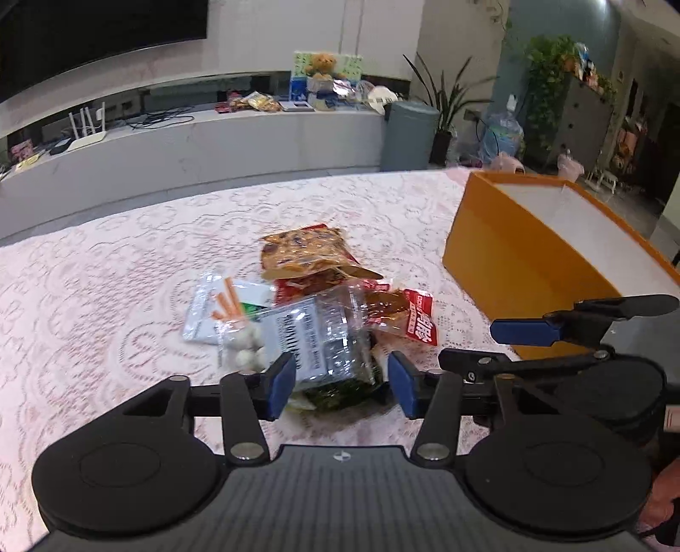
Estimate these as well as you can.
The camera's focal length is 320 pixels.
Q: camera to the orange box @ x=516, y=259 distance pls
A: approximately 0.249 metres
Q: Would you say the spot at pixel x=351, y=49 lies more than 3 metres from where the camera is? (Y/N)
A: N
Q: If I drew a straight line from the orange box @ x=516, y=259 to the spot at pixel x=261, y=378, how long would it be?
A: approximately 0.237 metres
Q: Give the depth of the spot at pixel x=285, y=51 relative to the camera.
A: approximately 1.260 metres
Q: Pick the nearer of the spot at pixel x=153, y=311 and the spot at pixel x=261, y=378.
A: the spot at pixel x=261, y=378
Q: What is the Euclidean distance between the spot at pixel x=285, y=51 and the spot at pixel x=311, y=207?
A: approximately 1.386 metres
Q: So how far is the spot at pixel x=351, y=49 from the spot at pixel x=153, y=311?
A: approximately 1.718 metres
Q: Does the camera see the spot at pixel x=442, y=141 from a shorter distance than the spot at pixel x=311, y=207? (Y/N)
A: N
